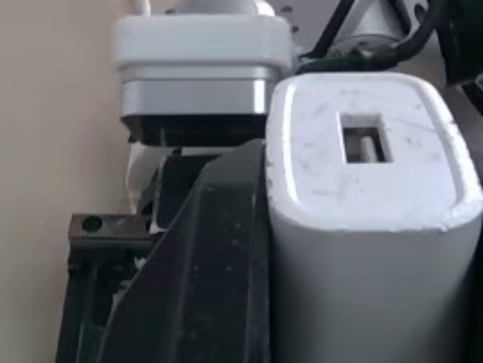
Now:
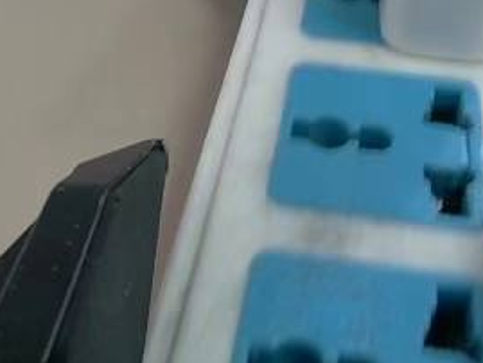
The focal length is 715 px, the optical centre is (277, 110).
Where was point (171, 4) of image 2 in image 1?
out of view
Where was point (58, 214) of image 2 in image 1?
on the gripper
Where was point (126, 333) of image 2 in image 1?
on the gripper
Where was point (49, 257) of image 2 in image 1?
on the gripper
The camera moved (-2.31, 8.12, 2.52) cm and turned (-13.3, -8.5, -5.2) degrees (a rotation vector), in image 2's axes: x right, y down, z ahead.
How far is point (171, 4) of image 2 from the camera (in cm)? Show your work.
Same point in image 1: out of view, so can't triangulate
Depth by eye ~ 20.1 cm
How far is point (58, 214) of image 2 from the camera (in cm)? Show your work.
Same point in image 1: it moves with the camera, so can't triangulate
Depth by eye ~ 7.7 cm
